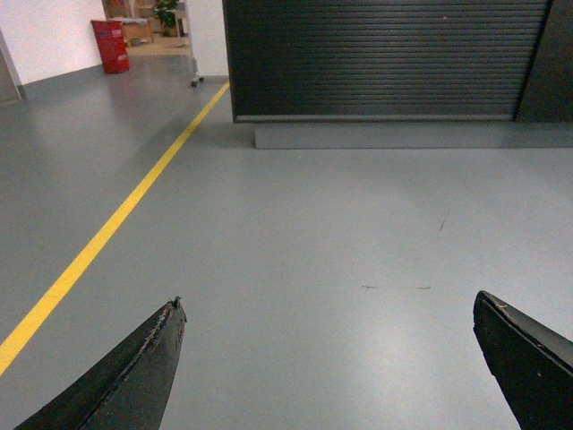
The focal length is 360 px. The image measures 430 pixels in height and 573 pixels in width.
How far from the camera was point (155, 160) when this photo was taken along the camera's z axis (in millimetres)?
1785

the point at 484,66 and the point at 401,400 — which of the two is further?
the point at 484,66

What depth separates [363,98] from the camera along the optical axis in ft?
5.30

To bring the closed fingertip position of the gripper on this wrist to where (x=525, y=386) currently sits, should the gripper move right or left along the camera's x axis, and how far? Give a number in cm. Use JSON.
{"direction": "right", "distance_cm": 4.3}

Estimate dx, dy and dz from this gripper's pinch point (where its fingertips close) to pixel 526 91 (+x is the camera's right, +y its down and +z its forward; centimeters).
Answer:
(101.6, -60.2, 148.4)

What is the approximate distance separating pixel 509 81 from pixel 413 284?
1167 millimetres

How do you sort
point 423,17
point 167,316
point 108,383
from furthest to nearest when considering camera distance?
point 423,17 → point 167,316 → point 108,383

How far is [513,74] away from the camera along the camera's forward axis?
1.57 m

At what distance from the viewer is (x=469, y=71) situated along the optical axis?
61.46 inches

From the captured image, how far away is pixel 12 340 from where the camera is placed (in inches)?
32.66

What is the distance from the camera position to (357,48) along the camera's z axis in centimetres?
151.8

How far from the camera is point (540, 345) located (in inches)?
2.96

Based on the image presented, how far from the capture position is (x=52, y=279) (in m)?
1.02

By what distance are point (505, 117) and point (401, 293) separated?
117.5cm

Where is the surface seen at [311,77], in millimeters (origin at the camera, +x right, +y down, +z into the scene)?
(69, -634, 1571)

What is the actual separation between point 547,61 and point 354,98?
819 mm

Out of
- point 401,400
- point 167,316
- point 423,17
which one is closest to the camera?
point 167,316

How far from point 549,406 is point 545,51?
190.1 cm

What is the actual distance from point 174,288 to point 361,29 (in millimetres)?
1254

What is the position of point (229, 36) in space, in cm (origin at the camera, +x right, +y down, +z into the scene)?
(-27.4, -77.7, 149.4)

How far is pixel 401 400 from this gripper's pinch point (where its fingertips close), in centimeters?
71.8

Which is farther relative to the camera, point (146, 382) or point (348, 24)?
point (348, 24)

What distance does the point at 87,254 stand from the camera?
1.13 m

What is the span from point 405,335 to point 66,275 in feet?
3.12

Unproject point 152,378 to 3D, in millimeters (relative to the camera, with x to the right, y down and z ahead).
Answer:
(-33, 36, 82)

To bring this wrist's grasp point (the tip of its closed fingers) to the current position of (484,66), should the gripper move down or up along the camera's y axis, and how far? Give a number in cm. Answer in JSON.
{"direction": "up", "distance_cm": 69.8}

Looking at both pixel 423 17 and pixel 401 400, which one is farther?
pixel 423 17
